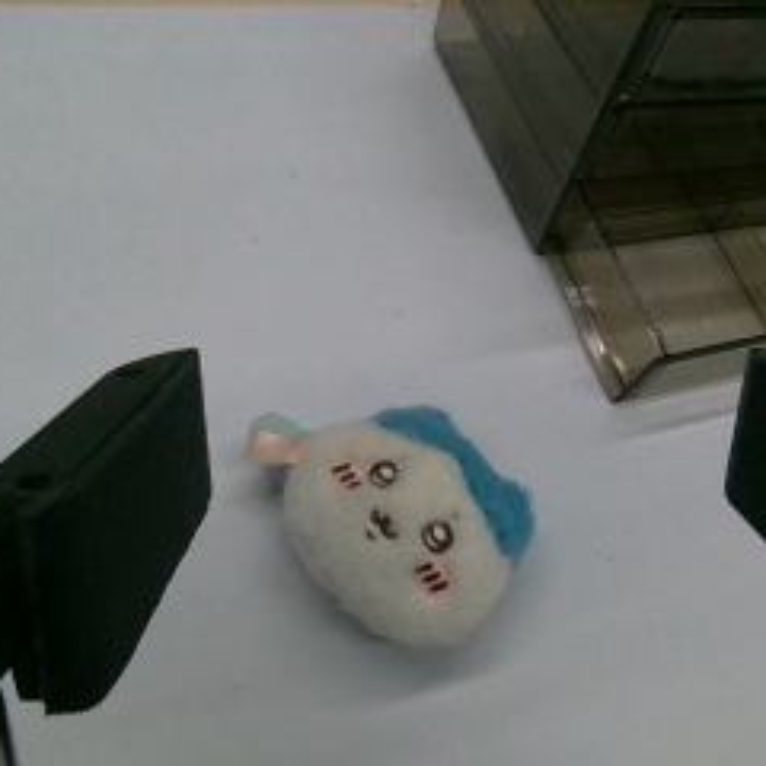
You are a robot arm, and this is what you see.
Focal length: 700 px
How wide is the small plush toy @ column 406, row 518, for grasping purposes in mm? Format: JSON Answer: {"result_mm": 65}
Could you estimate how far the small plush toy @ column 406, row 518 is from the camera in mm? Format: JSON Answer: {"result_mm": 168}
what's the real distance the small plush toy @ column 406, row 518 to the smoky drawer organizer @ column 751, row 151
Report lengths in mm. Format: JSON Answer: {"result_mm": 189}
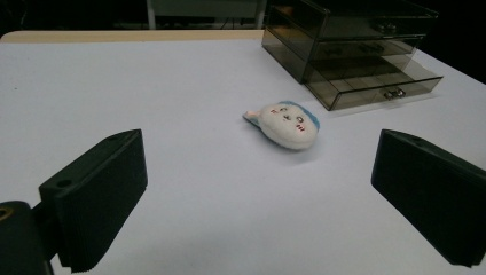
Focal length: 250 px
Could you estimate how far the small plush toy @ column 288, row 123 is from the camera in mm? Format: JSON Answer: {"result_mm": 250}
